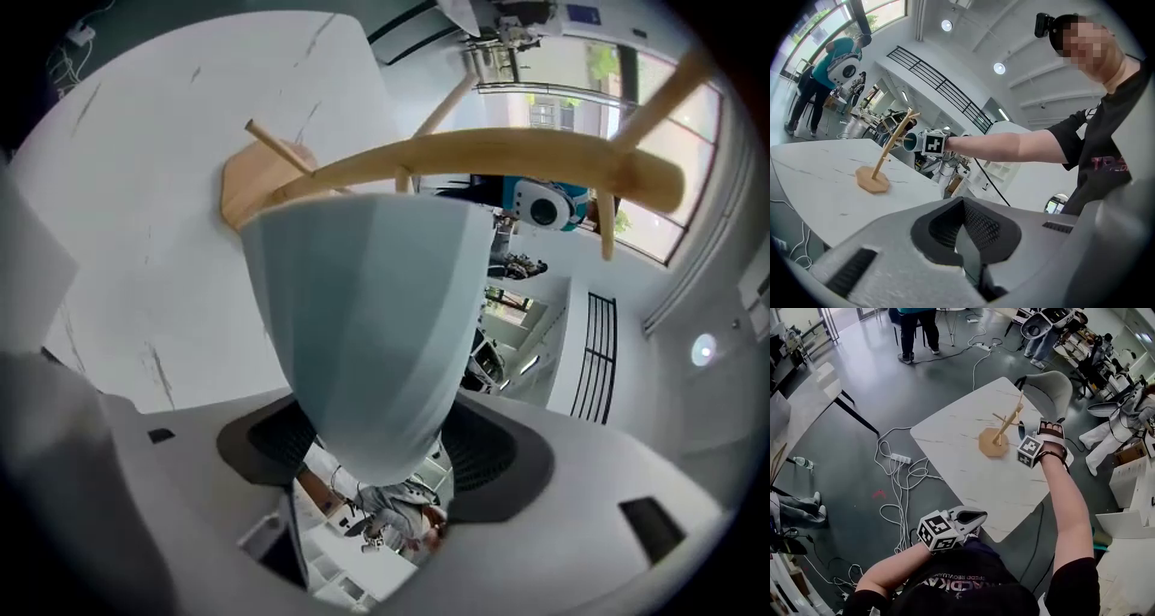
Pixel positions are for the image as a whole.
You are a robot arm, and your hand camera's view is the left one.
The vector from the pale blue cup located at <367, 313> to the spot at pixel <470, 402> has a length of 57 mm.
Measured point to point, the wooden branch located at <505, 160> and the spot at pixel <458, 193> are 2052 mm apart.
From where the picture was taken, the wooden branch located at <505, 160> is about 59 mm away.
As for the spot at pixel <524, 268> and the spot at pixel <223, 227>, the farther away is the spot at pixel <524, 268>.
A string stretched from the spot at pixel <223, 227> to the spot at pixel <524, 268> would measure 4144 mm.
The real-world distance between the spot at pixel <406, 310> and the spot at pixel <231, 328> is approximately 302 mm.
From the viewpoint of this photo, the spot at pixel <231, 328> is 230 mm away.
